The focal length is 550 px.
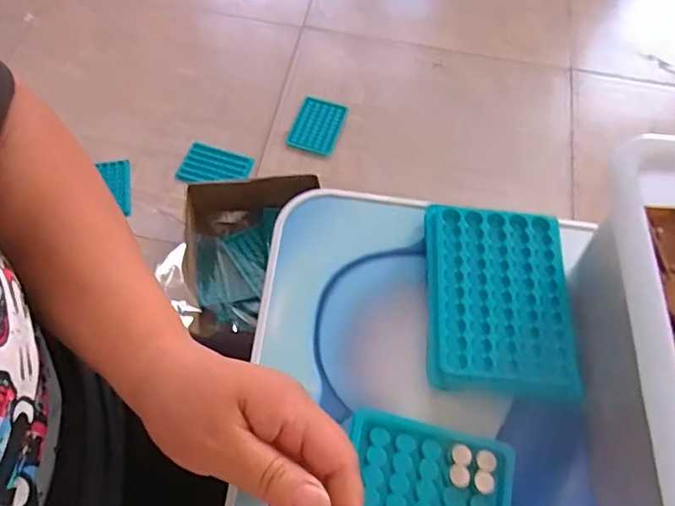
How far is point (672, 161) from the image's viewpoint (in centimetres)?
32.3

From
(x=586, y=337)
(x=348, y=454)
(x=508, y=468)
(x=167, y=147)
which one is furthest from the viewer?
(x=167, y=147)

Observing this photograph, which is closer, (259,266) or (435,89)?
(259,266)

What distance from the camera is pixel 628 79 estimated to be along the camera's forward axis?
128.8cm

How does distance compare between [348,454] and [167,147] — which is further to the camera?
[167,147]

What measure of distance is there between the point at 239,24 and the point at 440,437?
1.117m

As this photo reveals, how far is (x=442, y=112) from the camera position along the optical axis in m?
1.229

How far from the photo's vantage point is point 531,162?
1149 mm

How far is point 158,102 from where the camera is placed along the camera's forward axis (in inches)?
44.11

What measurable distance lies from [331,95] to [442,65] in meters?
0.265

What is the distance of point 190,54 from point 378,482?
3.598 feet

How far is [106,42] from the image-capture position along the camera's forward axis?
4.056 feet

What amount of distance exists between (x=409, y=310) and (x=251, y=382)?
15.6 cm

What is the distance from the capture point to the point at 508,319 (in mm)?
363

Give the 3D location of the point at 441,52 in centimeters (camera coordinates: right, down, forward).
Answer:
(23.1, -44.7, 124.1)

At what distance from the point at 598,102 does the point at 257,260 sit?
0.877 m

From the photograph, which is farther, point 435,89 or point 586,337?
point 435,89

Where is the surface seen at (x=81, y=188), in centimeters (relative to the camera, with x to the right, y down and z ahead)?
(-15.3, -3.9, 32.0)

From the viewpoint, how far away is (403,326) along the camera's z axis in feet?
1.256

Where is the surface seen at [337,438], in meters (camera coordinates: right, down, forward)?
(0.000, 0.088, 0.261)

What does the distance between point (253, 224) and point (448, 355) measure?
0.650 metres

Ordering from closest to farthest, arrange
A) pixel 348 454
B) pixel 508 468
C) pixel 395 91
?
pixel 348 454 < pixel 508 468 < pixel 395 91

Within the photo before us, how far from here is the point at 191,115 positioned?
1086 millimetres
